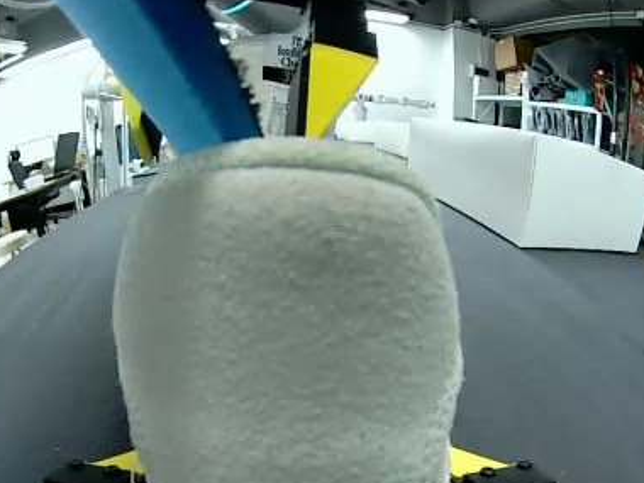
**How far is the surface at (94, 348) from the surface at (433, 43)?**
approximately 207.1 inches

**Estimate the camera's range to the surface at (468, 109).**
approximately 175.4 inches

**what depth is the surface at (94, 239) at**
approximately 16.1 inches

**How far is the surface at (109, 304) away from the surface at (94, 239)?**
approximately 8.6 inches

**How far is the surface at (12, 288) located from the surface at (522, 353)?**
approximately 18.6 inches

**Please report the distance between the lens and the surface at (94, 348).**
approximately 7.4 inches

